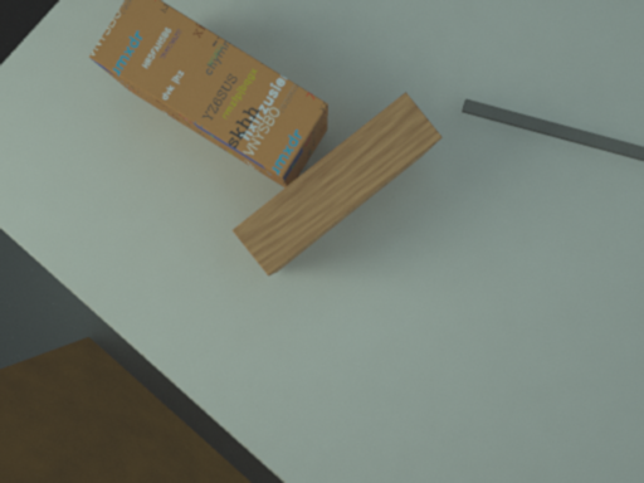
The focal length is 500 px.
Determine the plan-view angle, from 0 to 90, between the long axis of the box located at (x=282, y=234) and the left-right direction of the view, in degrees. 39
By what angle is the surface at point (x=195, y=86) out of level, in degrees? 0
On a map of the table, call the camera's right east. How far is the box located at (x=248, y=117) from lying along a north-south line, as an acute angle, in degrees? 57
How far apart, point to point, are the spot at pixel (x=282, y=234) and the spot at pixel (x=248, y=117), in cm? 6.7
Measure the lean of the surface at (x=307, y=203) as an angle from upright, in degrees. 90
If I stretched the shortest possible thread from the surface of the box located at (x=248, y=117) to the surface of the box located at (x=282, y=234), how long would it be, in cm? 0.5
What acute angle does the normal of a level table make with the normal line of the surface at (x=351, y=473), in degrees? 0
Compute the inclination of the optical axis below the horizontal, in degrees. 89
